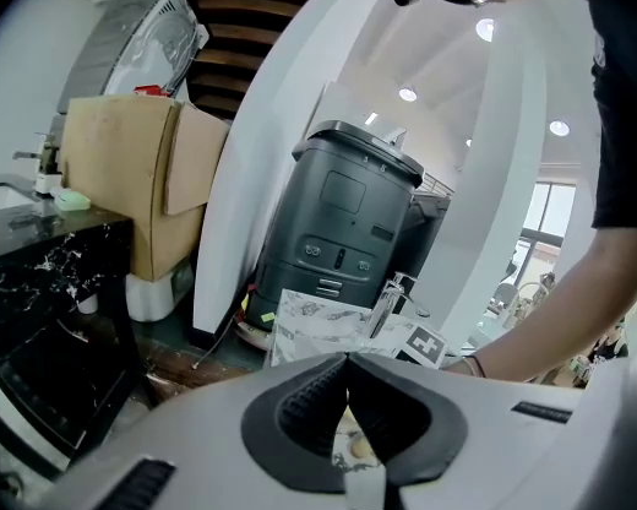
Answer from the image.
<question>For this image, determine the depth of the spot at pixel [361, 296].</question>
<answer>about 81.1 cm</answer>
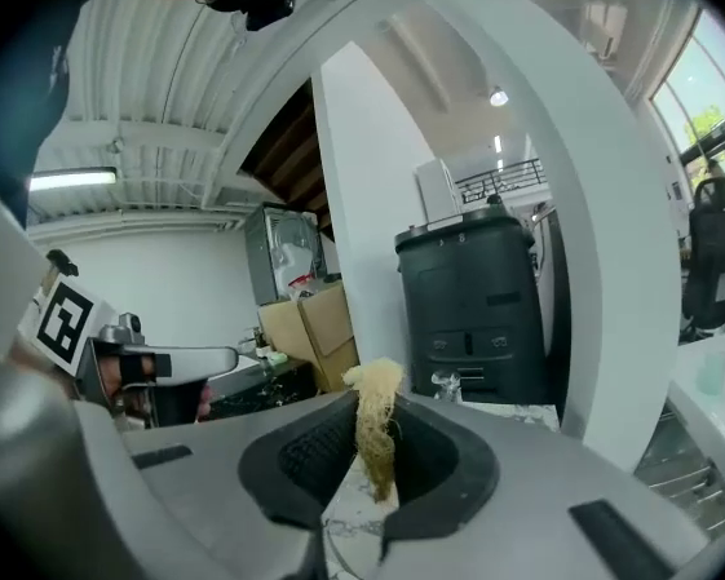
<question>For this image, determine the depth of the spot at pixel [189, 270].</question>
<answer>about 227.9 cm</answer>
